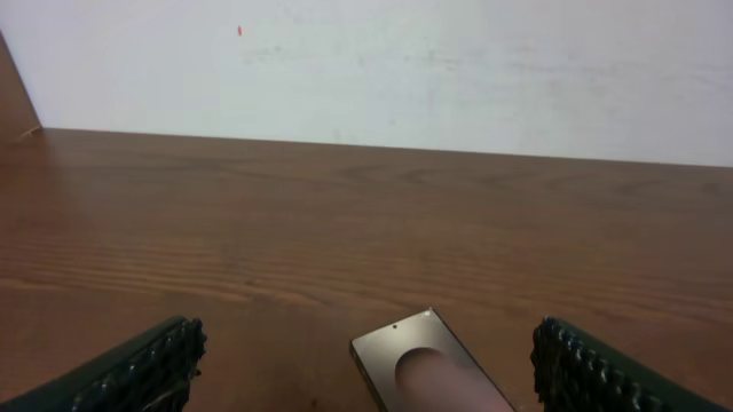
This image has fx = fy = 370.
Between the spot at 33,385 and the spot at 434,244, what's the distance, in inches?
13.4 in or so.

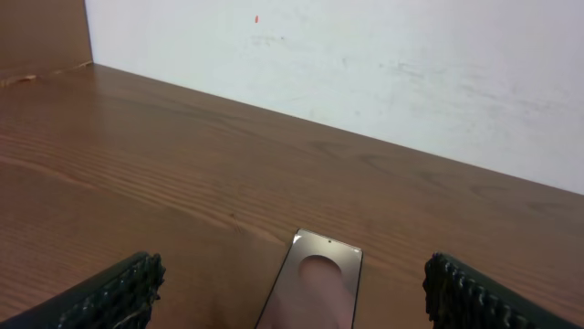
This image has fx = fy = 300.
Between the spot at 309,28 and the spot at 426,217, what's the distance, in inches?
14.8 in or so.

